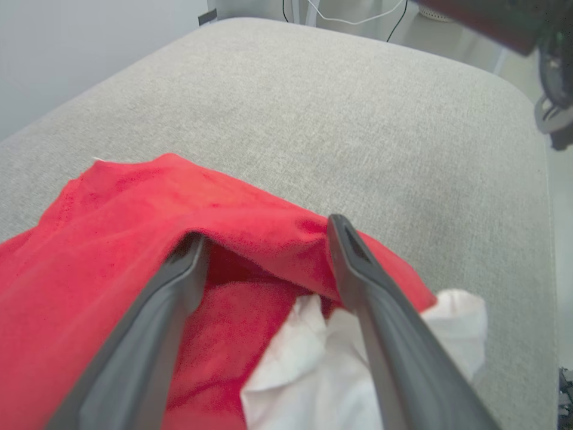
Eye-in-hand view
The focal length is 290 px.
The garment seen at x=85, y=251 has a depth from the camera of 0.145 metres.
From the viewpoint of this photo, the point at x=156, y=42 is 0.558 metres away.
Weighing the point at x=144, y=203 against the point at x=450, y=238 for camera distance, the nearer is the point at x=144, y=203.
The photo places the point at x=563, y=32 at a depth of 0.083 metres.
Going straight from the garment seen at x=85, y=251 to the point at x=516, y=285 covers 0.269 metres.
